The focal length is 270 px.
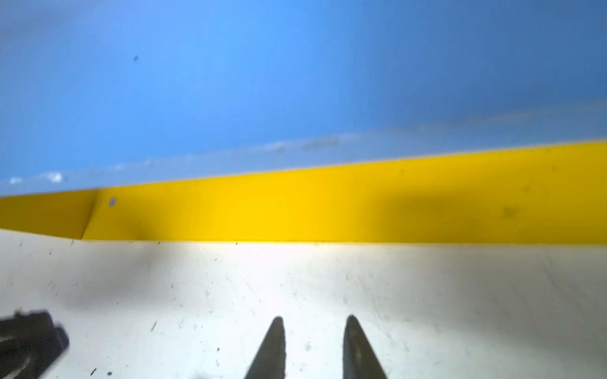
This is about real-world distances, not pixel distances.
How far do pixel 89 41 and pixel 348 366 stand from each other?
0.460 feet

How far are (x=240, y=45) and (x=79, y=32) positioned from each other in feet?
0.28

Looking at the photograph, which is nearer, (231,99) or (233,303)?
(231,99)

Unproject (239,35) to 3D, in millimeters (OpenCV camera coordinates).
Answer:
(-17, -39, 70)

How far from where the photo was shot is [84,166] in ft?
0.26

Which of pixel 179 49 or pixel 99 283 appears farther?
pixel 99 283

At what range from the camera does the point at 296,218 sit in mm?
196

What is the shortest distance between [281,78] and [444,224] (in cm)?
14.0

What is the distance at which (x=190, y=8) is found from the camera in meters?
0.08

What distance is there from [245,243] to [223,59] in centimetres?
16.8

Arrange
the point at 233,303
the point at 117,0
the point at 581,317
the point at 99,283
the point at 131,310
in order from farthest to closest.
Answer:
the point at 99,283, the point at 131,310, the point at 233,303, the point at 581,317, the point at 117,0

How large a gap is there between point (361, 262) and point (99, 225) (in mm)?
263

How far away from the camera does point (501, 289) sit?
0.486ft

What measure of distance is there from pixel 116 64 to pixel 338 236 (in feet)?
0.47

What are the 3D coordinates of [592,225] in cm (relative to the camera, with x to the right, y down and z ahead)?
(14.9, 1.7, 13.1)

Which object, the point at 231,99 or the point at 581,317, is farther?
the point at 581,317

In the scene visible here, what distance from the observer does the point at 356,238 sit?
17.6 centimetres

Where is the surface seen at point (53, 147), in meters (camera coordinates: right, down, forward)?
(-0.080, -0.013, 0.088)

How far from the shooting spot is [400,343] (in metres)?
0.16

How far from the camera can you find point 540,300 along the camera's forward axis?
0.14 meters

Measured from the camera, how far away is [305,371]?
17.6cm

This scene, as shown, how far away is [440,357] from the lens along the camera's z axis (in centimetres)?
15.0

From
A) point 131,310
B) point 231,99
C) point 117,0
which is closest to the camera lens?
point 231,99
